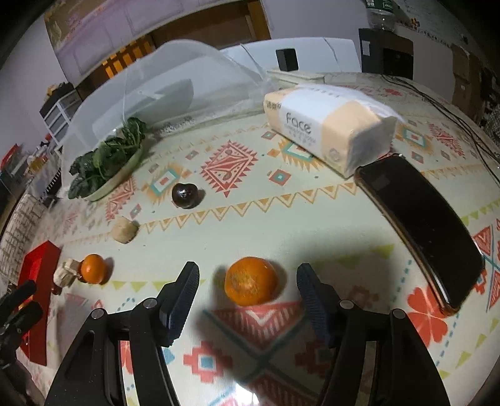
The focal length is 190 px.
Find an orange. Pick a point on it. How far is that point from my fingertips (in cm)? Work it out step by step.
Where the fingertips would meet: at (248, 268), depth ≈ 12.9 cm
Orange: at (250, 282), depth ≈ 10.5 cm
Ahead = object depth − fingertip depth = 10.5 − 12.9 = -2.4 cm
Right of the fingertips ≈ 0.1 cm
Down from the fingertips ≈ 0.2 cm
Straight-line distance = √(ahead² + right² + down²) = √((-2.4)² + 0.1² + 0.2²) = 2.4 cm
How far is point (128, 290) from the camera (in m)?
0.152
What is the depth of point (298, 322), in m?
0.108
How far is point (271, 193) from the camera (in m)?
0.180
